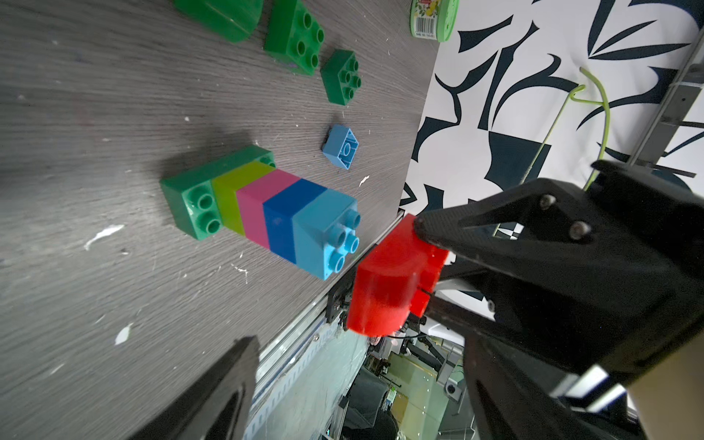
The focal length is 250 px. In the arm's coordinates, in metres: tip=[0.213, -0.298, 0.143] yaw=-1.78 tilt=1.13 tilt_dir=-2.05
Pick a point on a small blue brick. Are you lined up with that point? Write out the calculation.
Small blue brick: at (341, 145)
Going straight down, the gripper lands at: (156, 238)
Error right in the picture ≈ 0.162 m
Error up in the picture ≈ -0.016 m, ignoring height (the point only appears above the landing spot because of the viewpoint)
Picture right, in the arm's axes = (cos(yaw), sin(yaw)) = (cos(-1.78), sin(-1.78)) = (-0.208, -0.978)
Picture up, in the arm's axes = (-sin(yaw), cos(yaw)) = (0.978, -0.208)
Move = error right * picture right + error up * picture up = 0.162 * (-0.208, -0.978) + (-0.016) * (0.978, -0.208) = (-0.049, -0.155) m
Target = tip + move = (0.213, -0.298) + (-0.049, -0.155) = (0.164, -0.453) m
Distance to move = sqrt((-0.049)^2 + (-0.155)^2) = 0.163 m
Lined up (within 0.02 m)? 0.163 >= 0.02, so no
